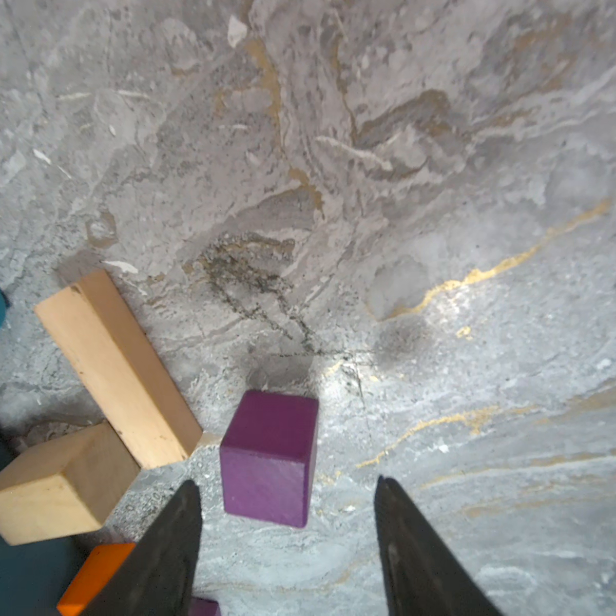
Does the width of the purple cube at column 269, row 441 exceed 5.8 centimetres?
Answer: No
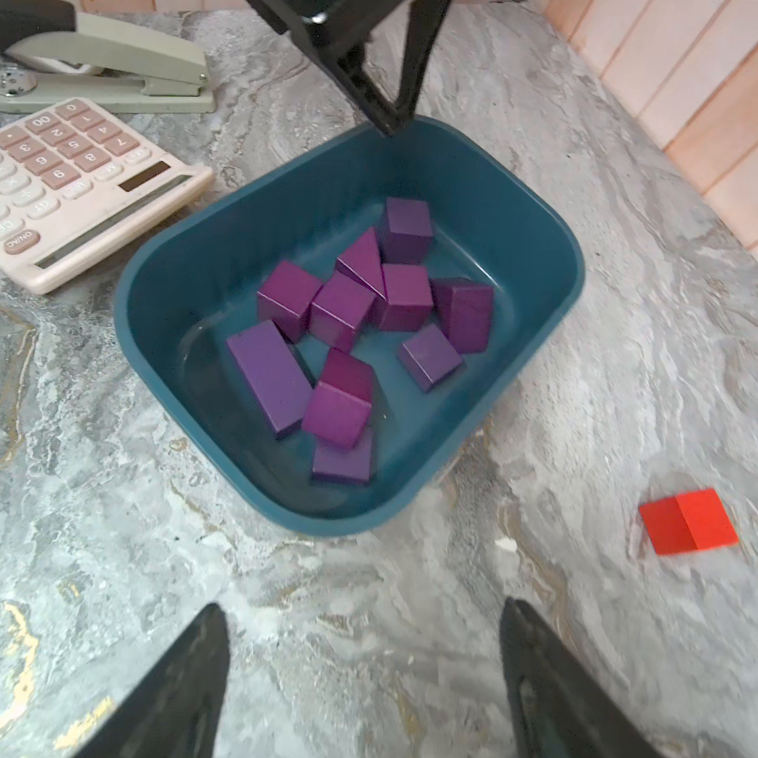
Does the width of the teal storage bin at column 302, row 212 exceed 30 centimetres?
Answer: No
